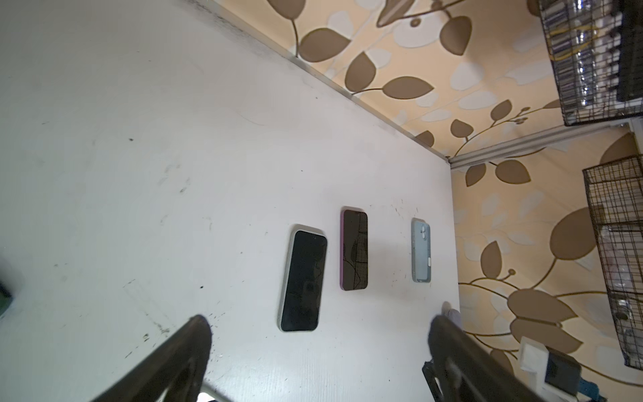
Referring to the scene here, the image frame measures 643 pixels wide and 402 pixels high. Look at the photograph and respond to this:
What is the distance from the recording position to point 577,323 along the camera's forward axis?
1.807 feet

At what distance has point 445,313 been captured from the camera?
64.1 cm

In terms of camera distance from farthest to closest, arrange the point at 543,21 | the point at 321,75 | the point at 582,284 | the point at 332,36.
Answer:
the point at 582,284 → the point at 321,75 → the point at 332,36 → the point at 543,21

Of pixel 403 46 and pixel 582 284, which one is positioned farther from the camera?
pixel 582 284

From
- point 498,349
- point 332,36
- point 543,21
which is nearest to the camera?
point 543,21

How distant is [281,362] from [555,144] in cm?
88.8

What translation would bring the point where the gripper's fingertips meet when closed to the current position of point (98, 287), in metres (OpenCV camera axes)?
(-0.234, 0.034, 0.141)

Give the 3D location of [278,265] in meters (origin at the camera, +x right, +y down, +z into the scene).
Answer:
(-0.068, 0.096, 0.359)

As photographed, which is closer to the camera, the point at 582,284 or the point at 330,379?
the point at 330,379

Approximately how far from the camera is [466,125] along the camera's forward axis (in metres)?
0.648

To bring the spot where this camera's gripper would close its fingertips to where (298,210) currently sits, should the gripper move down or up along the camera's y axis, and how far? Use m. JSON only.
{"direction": "up", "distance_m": 0.036}

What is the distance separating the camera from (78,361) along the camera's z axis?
220mm

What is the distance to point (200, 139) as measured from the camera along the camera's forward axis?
0.317 meters

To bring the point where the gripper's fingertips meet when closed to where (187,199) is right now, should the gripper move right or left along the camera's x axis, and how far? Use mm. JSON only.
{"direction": "left", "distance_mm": 176}

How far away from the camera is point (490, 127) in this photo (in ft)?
2.129

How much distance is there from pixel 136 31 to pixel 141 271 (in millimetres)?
285

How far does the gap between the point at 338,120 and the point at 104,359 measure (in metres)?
0.487

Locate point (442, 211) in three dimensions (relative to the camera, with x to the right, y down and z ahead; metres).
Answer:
(0.389, 0.031, 0.718)

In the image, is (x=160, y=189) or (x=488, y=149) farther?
(x=488, y=149)

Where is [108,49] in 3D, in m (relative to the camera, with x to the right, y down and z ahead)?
(-0.257, -0.172, 0.269)

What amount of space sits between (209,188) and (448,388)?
1.046 feet

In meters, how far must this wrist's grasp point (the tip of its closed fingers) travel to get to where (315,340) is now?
0.333

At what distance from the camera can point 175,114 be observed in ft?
0.993

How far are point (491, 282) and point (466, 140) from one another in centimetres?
42.8

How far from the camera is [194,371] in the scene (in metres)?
0.085

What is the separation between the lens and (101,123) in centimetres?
25.6

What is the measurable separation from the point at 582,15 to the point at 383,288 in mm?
463
